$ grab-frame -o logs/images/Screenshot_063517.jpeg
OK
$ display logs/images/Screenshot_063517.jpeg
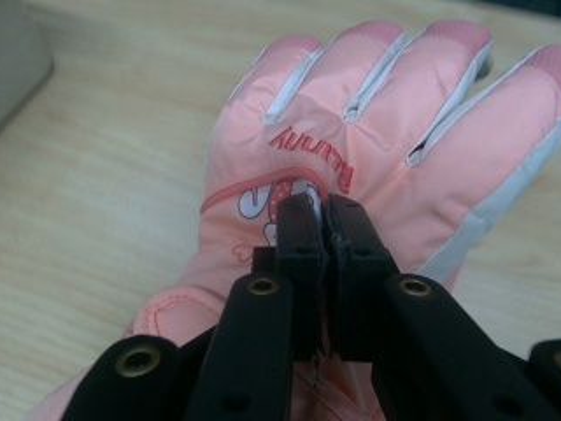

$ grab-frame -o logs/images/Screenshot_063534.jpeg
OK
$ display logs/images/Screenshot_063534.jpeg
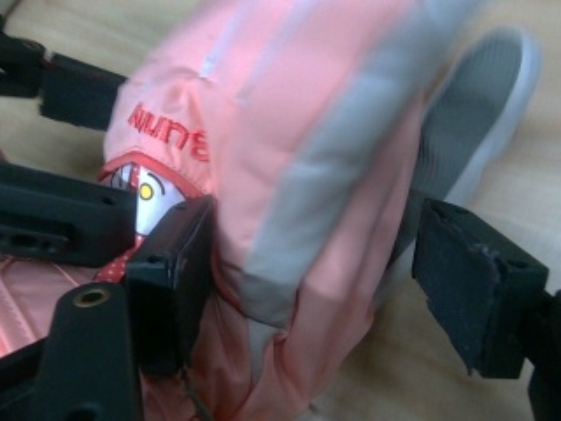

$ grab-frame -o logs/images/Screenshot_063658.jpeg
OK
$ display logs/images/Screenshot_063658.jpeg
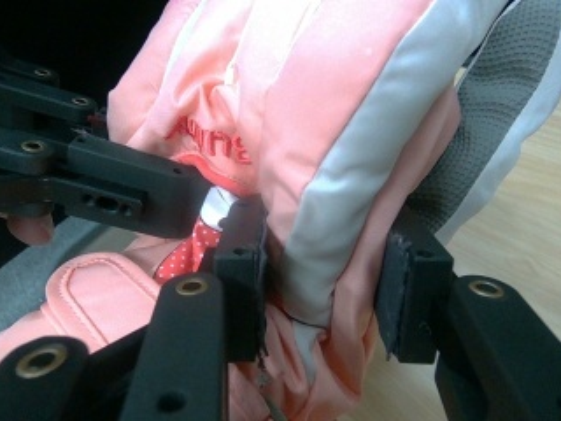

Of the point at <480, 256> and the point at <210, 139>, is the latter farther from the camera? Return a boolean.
false
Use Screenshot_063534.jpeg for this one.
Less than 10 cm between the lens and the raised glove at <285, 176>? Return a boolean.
true
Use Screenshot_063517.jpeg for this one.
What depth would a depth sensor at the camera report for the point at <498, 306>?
It's roughly 21.5 cm from the lens.
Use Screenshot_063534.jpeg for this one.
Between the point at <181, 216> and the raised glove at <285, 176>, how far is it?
Approximately 2.4 cm.
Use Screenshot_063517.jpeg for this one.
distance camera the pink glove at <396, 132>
Looks like 13.0 cm.
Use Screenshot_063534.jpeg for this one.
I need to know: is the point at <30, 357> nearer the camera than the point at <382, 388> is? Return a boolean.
true
